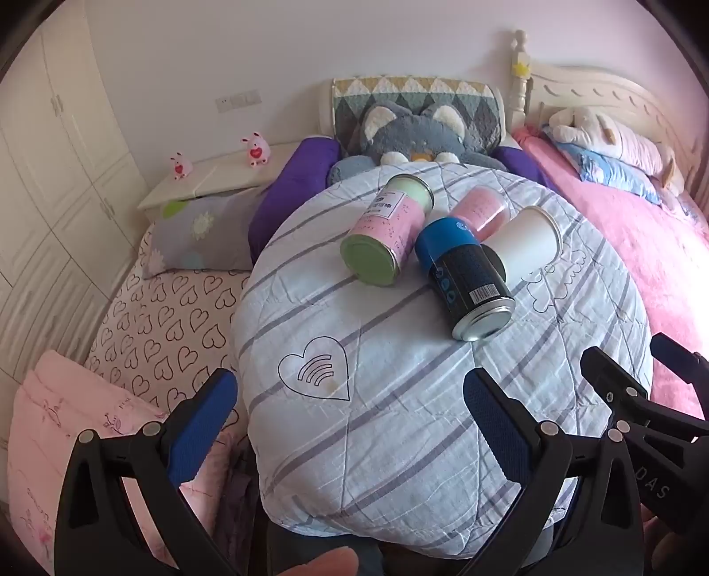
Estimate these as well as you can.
[request] Depth ordering question: the pink container at (485, 212) in front of the grey plush cat at (411, 132) relative to the camera? (Y/N)
[reply] Y
[request] Q: distance between the heart-print sheet at (168, 323) and the pink container at (485, 212)?
[reply] about 1020 millimeters
[request] Who is nearer to the camera, the white paper cup at (529, 245) or the heart-print sheet at (168, 323)?
[reply] the white paper cup
[request] The white paper cup at (529, 245) and the grey plush cat at (411, 132): distance?
[reply] about 746 millimeters
[request] What's the depth to the spot at pixel (236, 164)?
[reply] about 1175 millimeters
